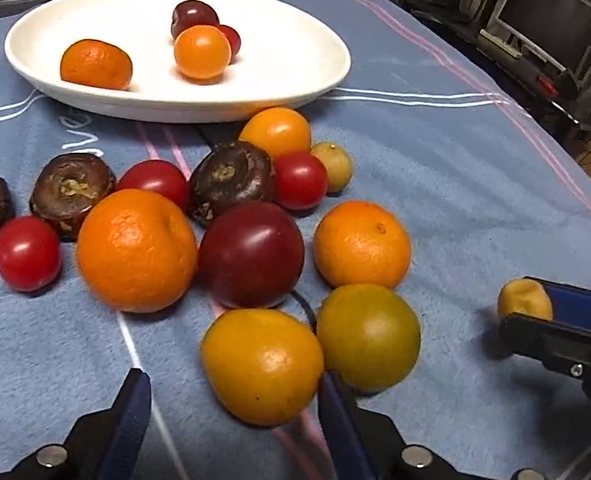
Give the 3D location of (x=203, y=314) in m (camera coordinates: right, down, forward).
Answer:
(-0.036, 0.029, 0.154)

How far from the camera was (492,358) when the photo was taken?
17.7 centimetres

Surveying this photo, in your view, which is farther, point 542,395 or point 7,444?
point 542,395

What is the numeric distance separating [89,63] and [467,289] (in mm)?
238

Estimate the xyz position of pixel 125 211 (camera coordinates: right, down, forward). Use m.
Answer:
(-0.056, -0.010, 0.127)

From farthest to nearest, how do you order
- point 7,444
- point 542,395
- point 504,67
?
point 504,67
point 542,395
point 7,444

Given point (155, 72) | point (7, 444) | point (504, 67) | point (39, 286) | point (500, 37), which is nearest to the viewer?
point (7, 444)

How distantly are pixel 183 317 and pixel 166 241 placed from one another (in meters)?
0.036

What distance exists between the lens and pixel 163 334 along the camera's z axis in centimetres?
14.4

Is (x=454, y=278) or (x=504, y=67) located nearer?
(x=454, y=278)

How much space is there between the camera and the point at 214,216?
0.171m

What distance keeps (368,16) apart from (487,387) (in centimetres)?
47.9

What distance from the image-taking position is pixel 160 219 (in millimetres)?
132

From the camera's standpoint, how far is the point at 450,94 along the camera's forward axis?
1.216 ft

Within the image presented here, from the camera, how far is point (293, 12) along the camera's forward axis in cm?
33.8

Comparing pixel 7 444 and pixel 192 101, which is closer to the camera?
pixel 7 444

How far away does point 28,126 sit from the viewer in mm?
195

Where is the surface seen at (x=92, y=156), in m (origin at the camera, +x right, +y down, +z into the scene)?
(-0.091, -0.040, 0.166)

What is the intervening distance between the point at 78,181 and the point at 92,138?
0.059m

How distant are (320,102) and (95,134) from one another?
159 millimetres

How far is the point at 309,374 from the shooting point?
11.8 centimetres

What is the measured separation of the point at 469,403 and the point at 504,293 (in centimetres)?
5.0

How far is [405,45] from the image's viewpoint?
0.435 m
